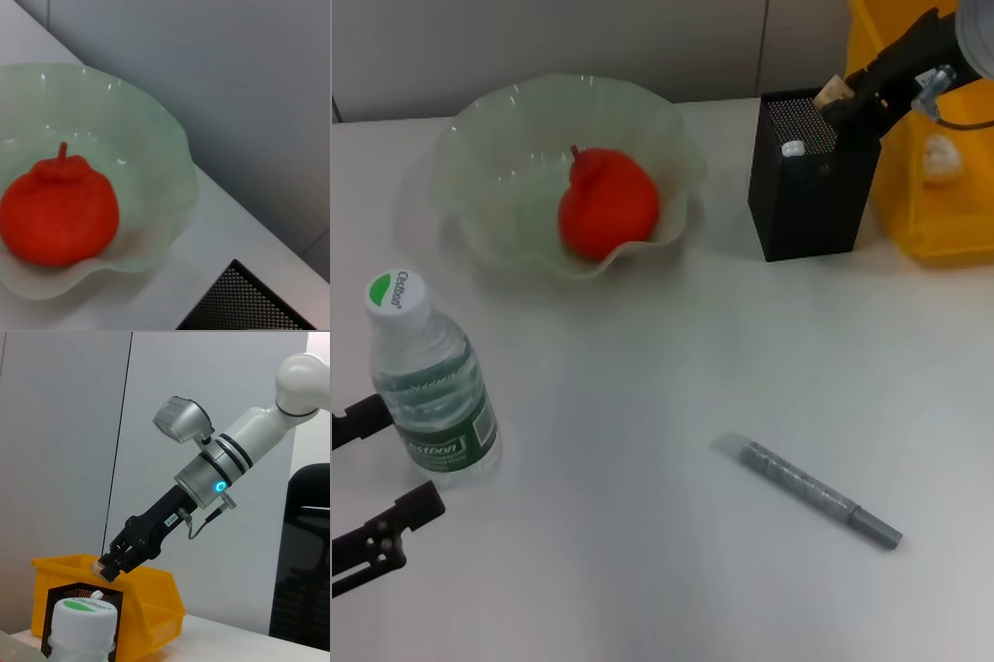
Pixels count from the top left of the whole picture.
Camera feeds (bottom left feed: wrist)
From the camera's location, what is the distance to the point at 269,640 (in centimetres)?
80.4

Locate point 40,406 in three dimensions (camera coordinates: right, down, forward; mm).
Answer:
(-217, -158, 724)

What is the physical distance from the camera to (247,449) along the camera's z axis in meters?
0.555

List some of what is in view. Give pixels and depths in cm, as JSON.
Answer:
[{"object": "small pale beige block", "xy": [98, 569], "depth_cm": 55.3}]

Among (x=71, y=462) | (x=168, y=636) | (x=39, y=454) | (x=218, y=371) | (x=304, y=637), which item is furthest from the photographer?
(x=304, y=637)

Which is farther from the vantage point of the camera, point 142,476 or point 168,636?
point 142,476

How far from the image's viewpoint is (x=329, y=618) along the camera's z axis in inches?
62.90

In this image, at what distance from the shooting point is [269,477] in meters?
0.887

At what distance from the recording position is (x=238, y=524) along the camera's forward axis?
90.1cm

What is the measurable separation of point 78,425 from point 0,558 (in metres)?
0.310

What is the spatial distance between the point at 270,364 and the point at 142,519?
52.5 cm

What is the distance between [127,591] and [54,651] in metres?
0.369

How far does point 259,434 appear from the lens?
55.8 centimetres

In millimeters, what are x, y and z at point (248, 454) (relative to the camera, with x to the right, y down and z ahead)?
(109, -56, 557)

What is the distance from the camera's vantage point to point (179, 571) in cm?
93.6

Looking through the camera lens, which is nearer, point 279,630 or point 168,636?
point 168,636

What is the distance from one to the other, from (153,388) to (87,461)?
9.57 inches

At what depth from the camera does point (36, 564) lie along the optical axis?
2.077ft
